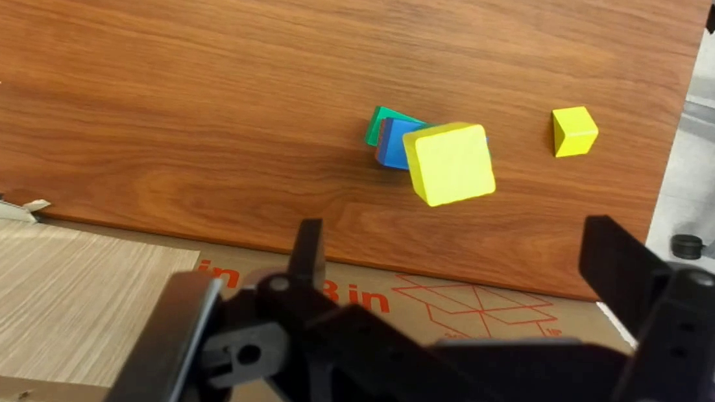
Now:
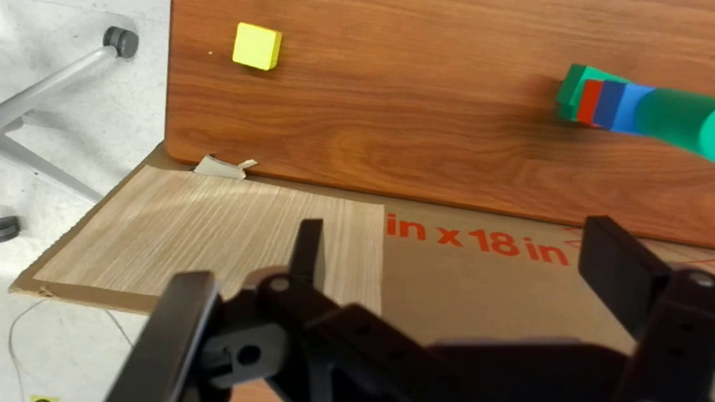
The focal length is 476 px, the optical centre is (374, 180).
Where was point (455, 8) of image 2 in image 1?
[267, 48]
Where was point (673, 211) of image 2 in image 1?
[495, 256]
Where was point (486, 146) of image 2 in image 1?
[307, 188]
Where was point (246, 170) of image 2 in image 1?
[39, 212]
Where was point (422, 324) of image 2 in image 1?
hidden
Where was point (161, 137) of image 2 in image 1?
hidden
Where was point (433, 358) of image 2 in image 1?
on the gripper
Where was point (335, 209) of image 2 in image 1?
[140, 255]
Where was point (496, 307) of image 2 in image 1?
hidden
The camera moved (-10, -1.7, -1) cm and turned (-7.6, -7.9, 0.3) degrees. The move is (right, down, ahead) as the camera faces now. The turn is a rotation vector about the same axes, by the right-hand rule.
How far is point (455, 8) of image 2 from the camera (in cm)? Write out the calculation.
Match in image 1: (267, 48)
Lens distortion: small
With the camera's turn undone = (267, 48) rotated by (7.6, 7.9, -0.3) degrees = (330, -19)
Disparity in x = 330 - 455 = -125 px
Pixels from centre = 330 - 374 = -44 px
Depth = (focal length * move right - pixels from centre * move ahead) / disparity = (476 * (-10) - (-44) * (-1)) / (-125) = (-4760 - 44) / (-125) = -4804 / (-125) = 38.4 cm
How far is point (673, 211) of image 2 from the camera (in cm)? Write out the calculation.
Match in image 1: (495, 256)
Lens distortion: small
With the camera's turn undone = (495, 256) rotated by (7.6, 7.9, -0.3) degrees = (566, 193)
Disparity in x = 566 - 673 = -107 px
Pixels from centre = 566 - 374 = 192 px
Depth = (focal length * move right - pixels from centre * move ahead) / disparity = (476 * (-10) - 192 * (-1)) / (-107) = (-4760 - (-192)) / (-107) = -4568 / (-107) = 42.7 cm
